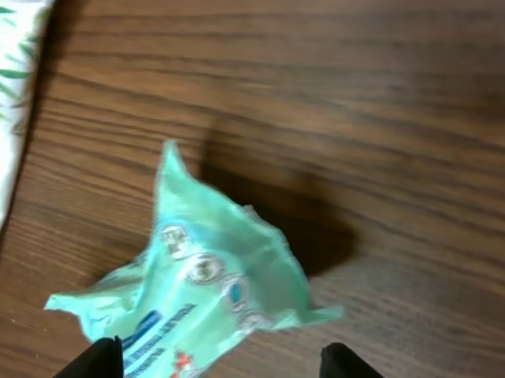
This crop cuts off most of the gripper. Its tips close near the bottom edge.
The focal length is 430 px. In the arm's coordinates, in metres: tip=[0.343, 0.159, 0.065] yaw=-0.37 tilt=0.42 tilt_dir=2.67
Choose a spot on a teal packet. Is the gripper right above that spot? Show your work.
Teal packet: at (213, 287)
Going straight down, the gripper lands at: (280, 271)
Error right in the picture ≈ -0.016 m
Error up in the picture ≈ -0.002 m
Picture right, in the arm's axes = (cos(yaw), sin(yaw)) = (cos(-0.37), sin(-0.37)) = (0.932, -0.362)
Picture up, in the arm's axes = (-sin(yaw), cos(yaw)) = (0.362, 0.932)
Move = error right · picture right + error up · picture up = -0.016 · (0.932, -0.362) + (-0.002) · (0.362, 0.932) = (-0.016, 0.004) m
Target = tip + move = (0.343, 0.159) + (-0.016, 0.004) = (0.327, 0.163) m
Length of the move = √((-0.016)² + 0.004²) = 0.016 m
Lined up (within 0.02 m)? 0.016 < 0.02, so yes
